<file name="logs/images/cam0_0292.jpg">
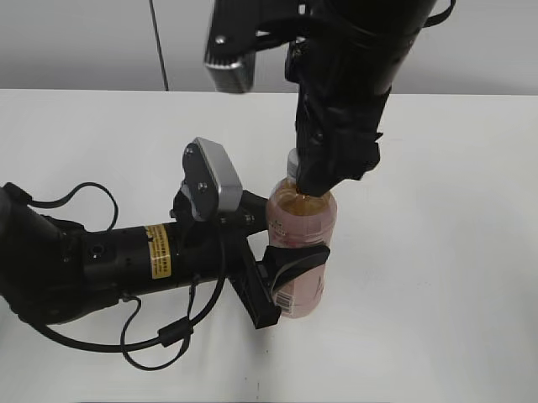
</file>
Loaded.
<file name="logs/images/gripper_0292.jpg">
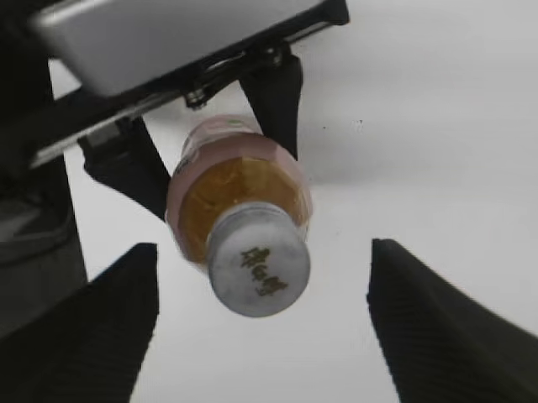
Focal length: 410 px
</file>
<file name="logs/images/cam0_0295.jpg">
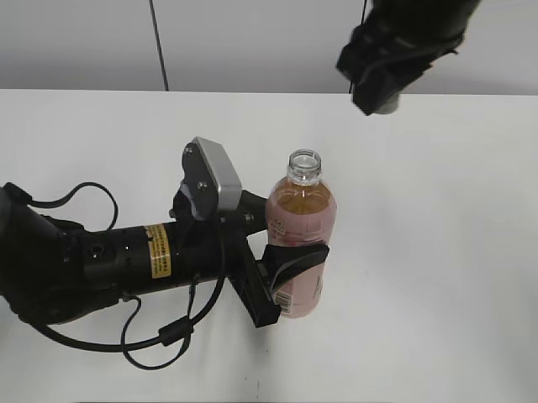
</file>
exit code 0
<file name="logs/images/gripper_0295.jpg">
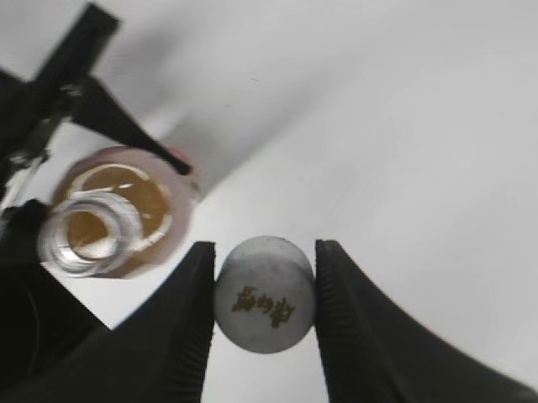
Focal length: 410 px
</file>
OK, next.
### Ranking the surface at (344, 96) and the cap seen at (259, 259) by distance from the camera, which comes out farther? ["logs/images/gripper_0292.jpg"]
The surface at (344, 96)

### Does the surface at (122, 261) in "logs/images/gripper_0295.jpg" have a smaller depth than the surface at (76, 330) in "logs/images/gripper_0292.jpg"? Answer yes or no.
No

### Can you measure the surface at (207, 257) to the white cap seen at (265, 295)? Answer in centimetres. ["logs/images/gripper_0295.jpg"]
About 1.8 centimeters

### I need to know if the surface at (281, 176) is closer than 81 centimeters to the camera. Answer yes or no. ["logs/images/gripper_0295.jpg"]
Yes

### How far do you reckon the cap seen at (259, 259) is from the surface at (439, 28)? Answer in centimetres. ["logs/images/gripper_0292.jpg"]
About 29.8 centimeters

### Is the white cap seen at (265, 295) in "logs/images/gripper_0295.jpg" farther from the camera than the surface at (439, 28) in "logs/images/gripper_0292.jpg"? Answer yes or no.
No

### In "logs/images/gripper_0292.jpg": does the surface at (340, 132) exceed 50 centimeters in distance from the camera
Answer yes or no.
No

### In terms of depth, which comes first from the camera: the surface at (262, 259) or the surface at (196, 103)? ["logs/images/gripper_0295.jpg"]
The surface at (262, 259)

